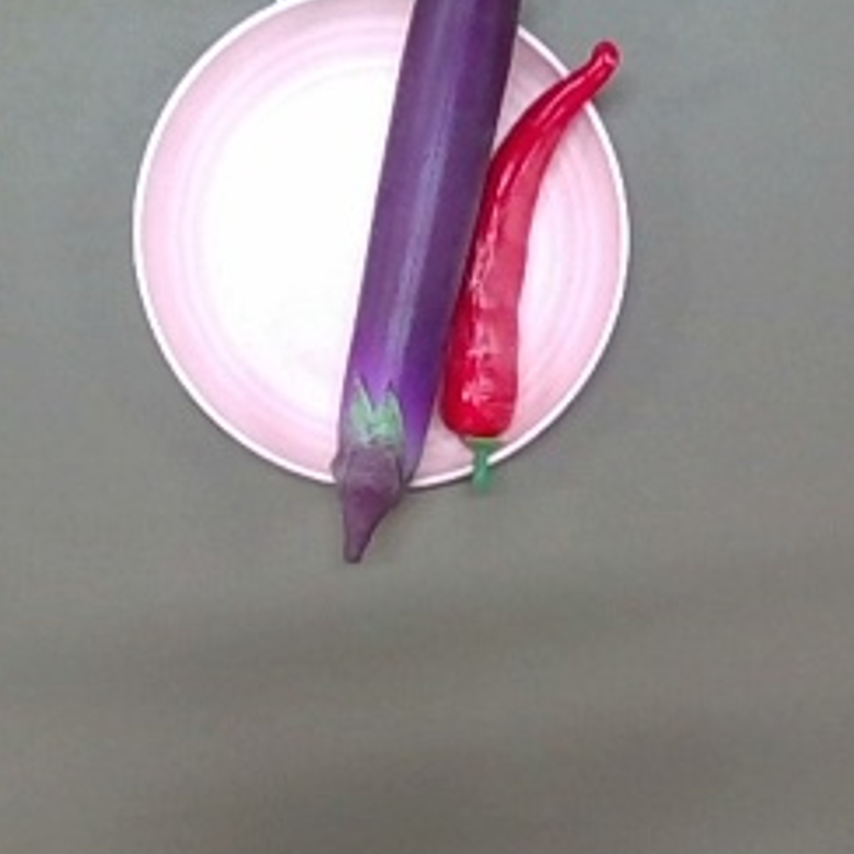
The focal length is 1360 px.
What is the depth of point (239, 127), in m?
0.550
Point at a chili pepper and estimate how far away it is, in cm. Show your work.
Location: (481, 344)
Opposite edges: (459, 435), (564, 79)
Size in pixels = √((564 - 459)² + (435 - 79)²) = 371 px
Real size ≈ 14.4 cm
Distance from the camera = focal length × real size / size in pixels = 1360 × 14.4 / 371 = 52.8 cm
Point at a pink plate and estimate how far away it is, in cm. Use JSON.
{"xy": [257, 187], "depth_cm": 55.6}
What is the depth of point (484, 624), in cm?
59.9
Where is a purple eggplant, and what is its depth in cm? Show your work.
Location: (460, 47)
Opposite edges: (372, 218), (472, 237)
Size in pixels = √((472 - 372)² + (237 - 218)²) = 102 px
Real size ≈ 3.8 cm
Distance from the camera = focal length × real size / size in pixels = 1360 × 3.8 / 102 = 50.7 cm
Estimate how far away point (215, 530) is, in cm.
58.7
